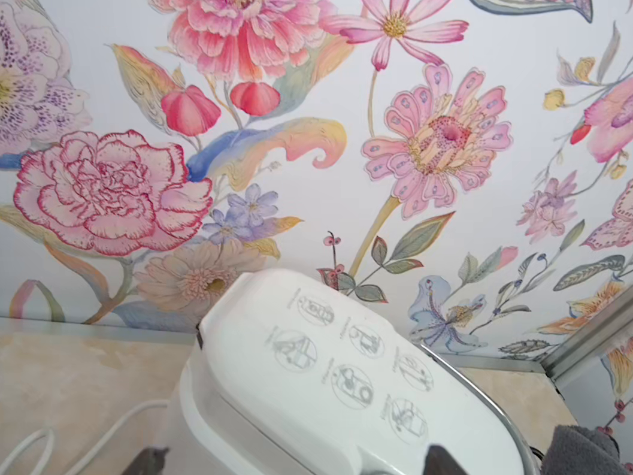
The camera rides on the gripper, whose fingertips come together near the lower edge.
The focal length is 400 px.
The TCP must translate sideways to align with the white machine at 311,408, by 0.7 centimetres right.
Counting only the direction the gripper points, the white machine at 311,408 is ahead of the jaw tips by 7.1 centimetres.
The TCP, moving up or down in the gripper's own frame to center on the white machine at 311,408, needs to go 5.9 centimetres down.
